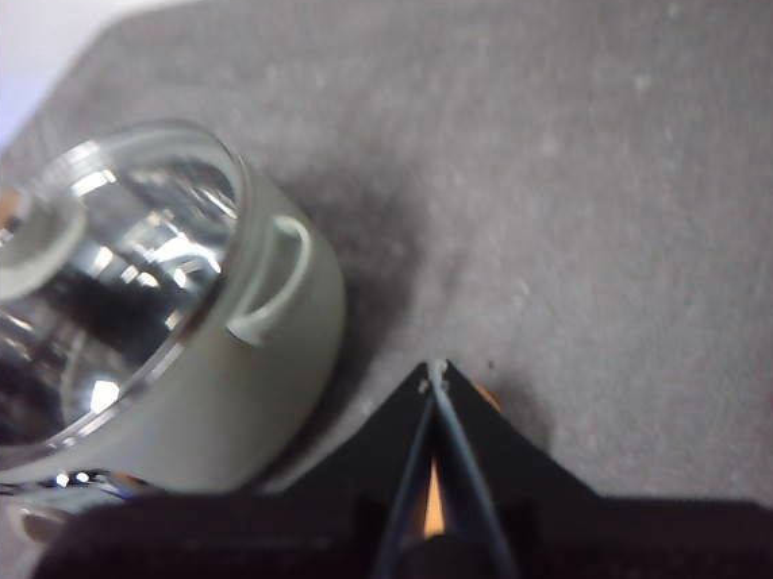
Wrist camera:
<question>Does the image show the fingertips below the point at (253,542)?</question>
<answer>no</answer>
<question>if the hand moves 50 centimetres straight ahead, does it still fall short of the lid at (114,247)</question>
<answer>no</answer>
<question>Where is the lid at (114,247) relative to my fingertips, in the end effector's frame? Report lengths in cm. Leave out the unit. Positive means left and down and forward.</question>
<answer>(22.7, 7.7, 29.3)</answer>
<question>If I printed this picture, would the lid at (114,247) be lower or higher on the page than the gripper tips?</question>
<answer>higher</answer>
